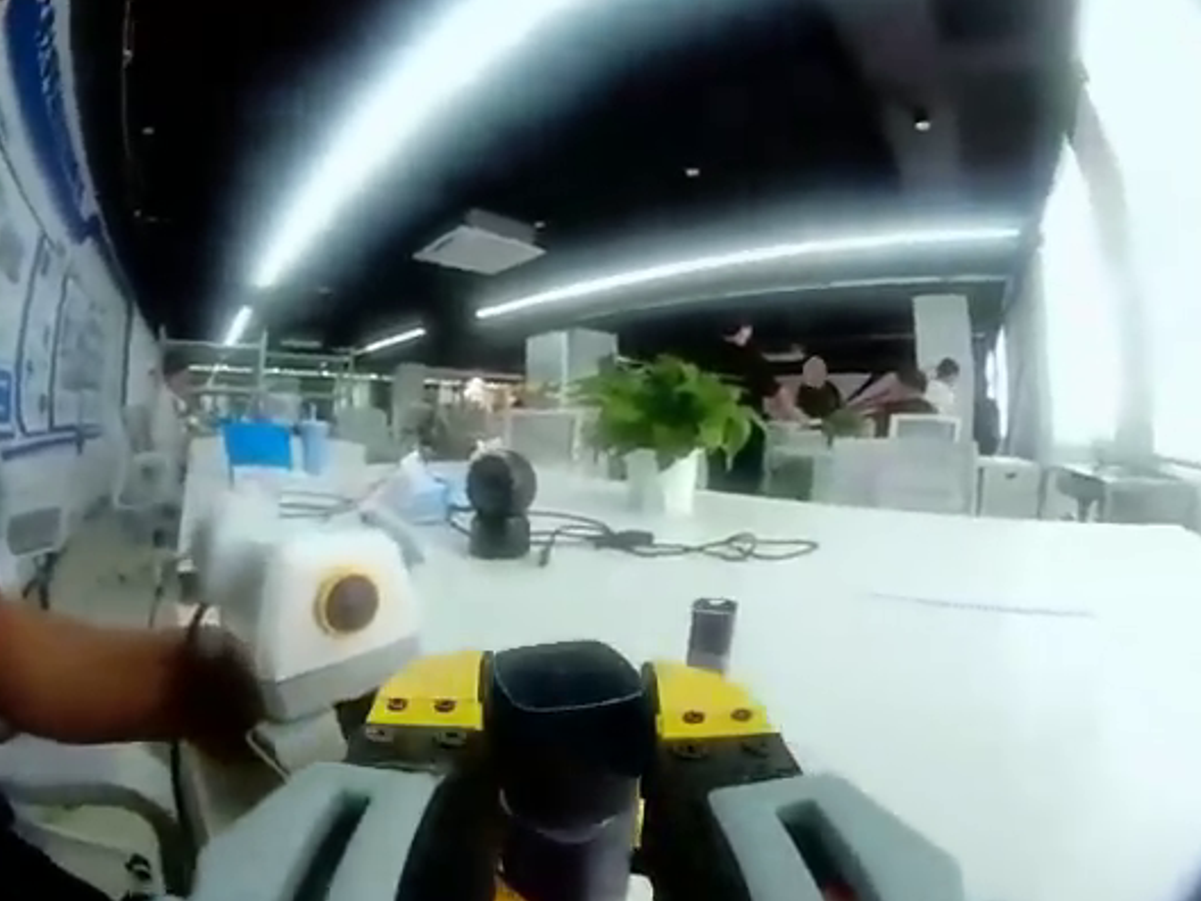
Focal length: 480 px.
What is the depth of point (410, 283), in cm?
463.9
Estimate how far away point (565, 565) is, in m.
0.597
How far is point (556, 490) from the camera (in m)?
1.233
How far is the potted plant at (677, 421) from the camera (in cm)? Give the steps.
Actual span ≈ 26.7 cm
Endpoints: (619, 457), (734, 387)
Span in the image = √((734 − 619)² + (457 − 387)²) = 135 px
Distance from the camera = focal length × actual span / span in the image = 480 × 26.7 / 135 = 94.9 cm
